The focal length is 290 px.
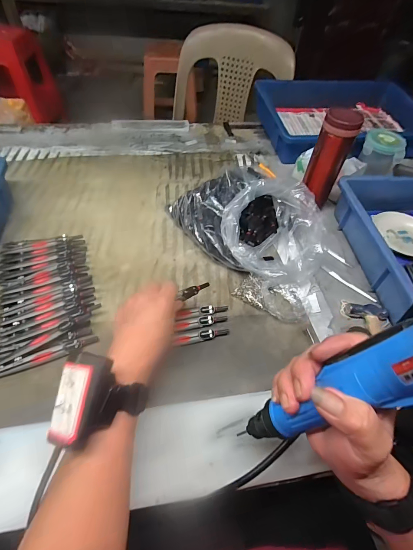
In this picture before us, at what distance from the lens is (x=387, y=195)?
0.72 m

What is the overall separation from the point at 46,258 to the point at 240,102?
0.91 metres

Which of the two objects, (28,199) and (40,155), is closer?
(28,199)

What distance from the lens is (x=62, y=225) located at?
1.770 ft

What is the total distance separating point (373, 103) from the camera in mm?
917

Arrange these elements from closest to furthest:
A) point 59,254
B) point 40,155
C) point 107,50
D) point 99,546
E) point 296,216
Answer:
1. point 99,546
2. point 59,254
3. point 296,216
4. point 40,155
5. point 107,50

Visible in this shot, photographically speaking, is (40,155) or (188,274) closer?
(188,274)

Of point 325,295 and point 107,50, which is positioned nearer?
point 325,295

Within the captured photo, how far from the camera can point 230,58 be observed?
967mm

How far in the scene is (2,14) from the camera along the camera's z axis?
1.76 m

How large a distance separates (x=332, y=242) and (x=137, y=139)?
0.53 metres

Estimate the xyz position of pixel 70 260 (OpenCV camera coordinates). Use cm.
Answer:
(-21.5, -2.4, 46.2)

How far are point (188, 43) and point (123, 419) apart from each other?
112.7 cm

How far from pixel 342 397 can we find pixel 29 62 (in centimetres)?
220.0

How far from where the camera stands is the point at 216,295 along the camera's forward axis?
0.47 m

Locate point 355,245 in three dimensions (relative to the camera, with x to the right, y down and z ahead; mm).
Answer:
(273, -54, 536)

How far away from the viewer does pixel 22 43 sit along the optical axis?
1559 millimetres

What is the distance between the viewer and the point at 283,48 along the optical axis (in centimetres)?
90.7

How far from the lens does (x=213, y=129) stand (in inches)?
31.33

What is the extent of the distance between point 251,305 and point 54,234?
36.9 centimetres

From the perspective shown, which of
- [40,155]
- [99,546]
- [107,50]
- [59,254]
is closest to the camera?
[99,546]

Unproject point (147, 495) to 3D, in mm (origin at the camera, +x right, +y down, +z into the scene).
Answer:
(-61, 227, 301)

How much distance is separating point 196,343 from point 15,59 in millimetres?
1956
